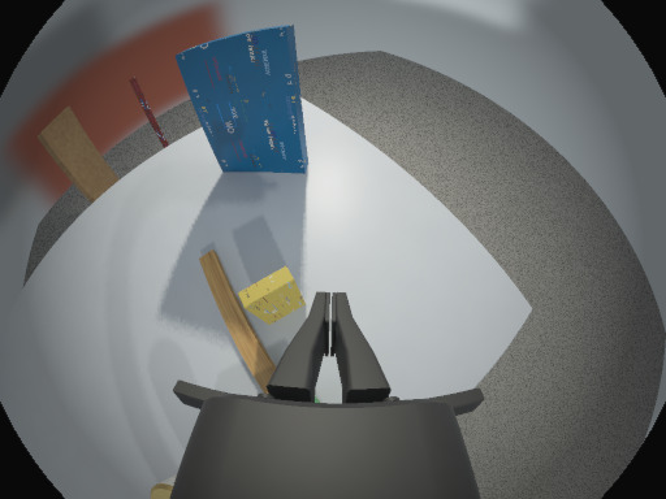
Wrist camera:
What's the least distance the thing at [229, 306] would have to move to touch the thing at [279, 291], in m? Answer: 0.020
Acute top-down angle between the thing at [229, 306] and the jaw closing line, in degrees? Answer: 53
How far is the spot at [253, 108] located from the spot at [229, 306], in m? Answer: 0.271
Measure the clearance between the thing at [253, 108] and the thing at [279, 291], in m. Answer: 0.212
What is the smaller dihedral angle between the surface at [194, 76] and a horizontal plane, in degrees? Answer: 90
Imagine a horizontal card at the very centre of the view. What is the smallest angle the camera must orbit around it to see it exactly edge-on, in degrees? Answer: 61
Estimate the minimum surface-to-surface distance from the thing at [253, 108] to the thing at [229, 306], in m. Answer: 0.172
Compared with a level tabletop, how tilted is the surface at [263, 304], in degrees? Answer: 89
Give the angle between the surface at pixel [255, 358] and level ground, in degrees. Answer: 1
